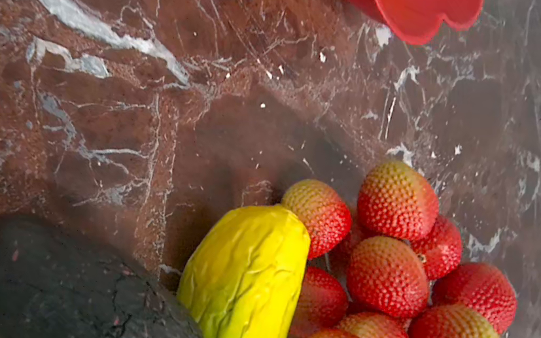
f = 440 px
Tell me the distance from the camera to the spot at (485, 53). [mm] Leave out the unit. -> 521
Depth estimate for the avocado at (82, 320), please. [mm] Leave out the unit. -> 121
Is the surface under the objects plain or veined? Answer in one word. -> Veined
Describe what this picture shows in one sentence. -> A cluster of red lychee-like fruits sits beside a yellow mango-like fruit and a large dark rounded object on a brown marbled surface, with part of a red object at the top edge.
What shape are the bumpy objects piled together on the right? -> They are roughly round, like small balls.
Which of the spot at (26, 7) and the mango at (231, 333) is the camera farther from? -> mango at (231, 333)
